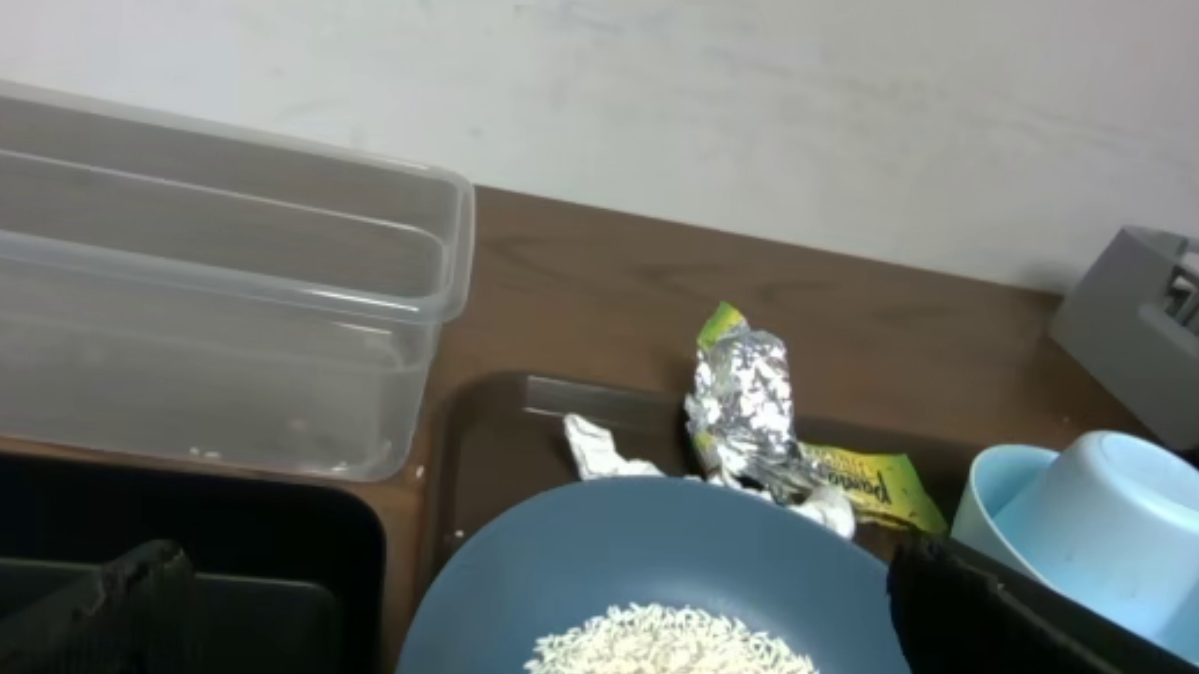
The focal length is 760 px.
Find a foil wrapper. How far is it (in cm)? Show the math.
Position in the image: (737, 406)
Endpoints: (687, 425), (791, 391)
Size in pixels = √((791 - 687)² + (425 - 391)²) = 109 px
Real size ≈ 5.5 cm
Depth = focal length × real size / size in pixels = 760 × 5.5 / 109 = 38.3 cm
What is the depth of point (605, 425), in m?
0.39
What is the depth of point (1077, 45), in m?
0.59
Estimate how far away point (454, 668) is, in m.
0.23
